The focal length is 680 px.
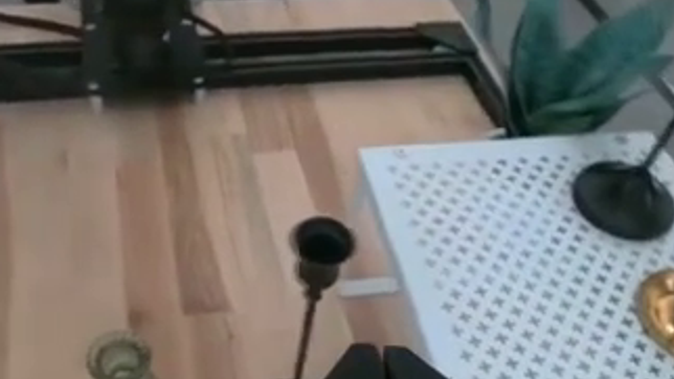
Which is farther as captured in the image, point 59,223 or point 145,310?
point 59,223

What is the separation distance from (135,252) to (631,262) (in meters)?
0.385

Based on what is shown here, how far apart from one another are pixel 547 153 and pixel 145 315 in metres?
0.328

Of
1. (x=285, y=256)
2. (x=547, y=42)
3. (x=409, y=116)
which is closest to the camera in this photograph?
(x=547, y=42)

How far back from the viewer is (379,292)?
0.576 metres

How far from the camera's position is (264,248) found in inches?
23.44

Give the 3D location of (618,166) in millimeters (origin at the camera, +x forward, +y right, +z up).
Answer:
(465, 189, 15)

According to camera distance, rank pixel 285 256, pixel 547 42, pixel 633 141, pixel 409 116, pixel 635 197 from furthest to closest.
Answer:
pixel 409 116
pixel 285 256
pixel 547 42
pixel 633 141
pixel 635 197

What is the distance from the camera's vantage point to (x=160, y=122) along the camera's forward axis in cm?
69.5

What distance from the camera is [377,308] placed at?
1.851ft

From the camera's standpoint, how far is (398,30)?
2.744 ft

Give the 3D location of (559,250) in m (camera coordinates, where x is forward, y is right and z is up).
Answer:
(0.422, 0.138, -0.038)

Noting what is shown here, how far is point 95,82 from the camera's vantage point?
0.687m

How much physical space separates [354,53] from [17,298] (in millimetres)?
456

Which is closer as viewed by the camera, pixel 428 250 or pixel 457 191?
pixel 428 250

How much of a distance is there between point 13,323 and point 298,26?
1.609 ft

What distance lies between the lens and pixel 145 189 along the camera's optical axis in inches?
24.66

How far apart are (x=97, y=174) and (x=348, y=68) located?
0.304 m

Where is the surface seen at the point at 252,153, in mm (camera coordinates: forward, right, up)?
(680, -85, 34)

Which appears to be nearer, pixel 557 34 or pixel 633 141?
pixel 633 141

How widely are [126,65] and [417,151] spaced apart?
37.2 cm

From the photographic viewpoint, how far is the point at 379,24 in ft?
2.844

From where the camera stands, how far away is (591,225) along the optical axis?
1.447 feet
